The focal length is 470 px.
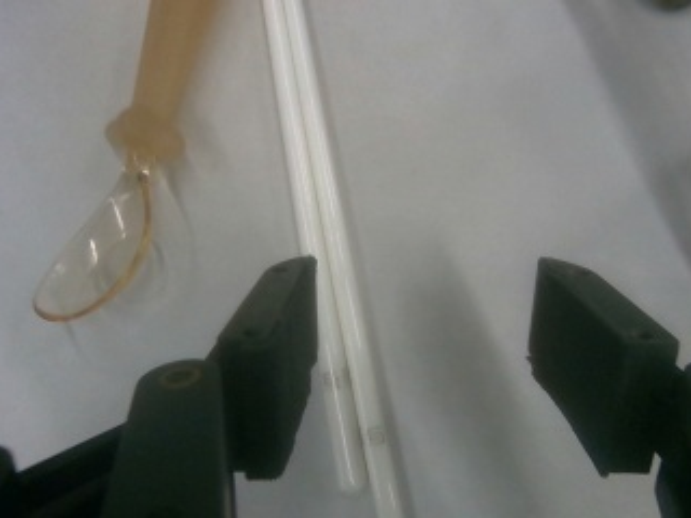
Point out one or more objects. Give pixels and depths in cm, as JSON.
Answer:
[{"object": "amber whisk", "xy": [126, 171], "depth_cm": 14.3}]

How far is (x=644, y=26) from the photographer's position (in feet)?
0.45

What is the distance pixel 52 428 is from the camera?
0.14 metres

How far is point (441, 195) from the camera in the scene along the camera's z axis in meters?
0.14

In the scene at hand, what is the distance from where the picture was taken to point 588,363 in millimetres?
74

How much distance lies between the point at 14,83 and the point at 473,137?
13.8 cm

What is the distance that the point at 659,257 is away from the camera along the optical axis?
0.438ft

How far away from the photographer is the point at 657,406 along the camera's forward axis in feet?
0.21

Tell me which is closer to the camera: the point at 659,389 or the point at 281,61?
the point at 659,389

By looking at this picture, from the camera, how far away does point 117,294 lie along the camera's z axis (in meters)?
0.14

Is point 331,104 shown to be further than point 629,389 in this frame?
Yes

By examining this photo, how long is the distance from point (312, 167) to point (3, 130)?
0.302 feet

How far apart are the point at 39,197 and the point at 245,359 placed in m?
0.11

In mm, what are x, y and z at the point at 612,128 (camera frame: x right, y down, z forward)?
(81, -40, 136)

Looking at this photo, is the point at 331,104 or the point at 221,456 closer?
the point at 221,456

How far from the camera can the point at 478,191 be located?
0.14 meters

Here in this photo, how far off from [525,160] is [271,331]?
10.1 centimetres

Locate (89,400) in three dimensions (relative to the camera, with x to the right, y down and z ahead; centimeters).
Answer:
(-7.4, 4.1, 14.2)
